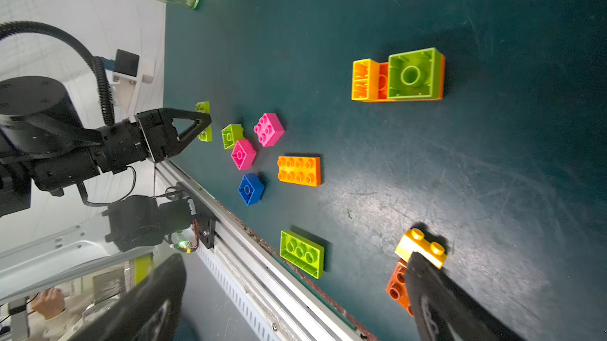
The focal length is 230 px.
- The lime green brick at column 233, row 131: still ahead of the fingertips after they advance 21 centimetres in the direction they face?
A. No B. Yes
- B
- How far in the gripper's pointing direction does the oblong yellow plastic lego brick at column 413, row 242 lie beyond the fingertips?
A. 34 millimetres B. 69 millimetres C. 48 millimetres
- B
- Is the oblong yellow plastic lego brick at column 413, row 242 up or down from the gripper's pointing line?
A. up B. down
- B
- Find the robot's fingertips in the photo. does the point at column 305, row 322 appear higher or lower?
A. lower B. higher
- A
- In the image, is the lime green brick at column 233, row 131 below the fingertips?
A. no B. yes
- A
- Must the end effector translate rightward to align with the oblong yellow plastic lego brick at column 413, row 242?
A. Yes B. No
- A
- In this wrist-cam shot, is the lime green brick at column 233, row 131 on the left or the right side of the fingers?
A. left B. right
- A
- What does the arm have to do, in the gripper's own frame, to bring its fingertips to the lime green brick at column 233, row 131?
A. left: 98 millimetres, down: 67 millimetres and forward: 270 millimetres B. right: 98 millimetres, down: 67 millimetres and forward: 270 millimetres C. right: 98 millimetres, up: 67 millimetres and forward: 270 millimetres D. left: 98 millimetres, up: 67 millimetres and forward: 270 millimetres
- A
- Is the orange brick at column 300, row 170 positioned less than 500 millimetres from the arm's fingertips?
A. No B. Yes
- B
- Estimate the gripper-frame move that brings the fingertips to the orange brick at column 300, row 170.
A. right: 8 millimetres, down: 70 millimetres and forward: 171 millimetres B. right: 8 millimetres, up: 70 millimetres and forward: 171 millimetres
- A
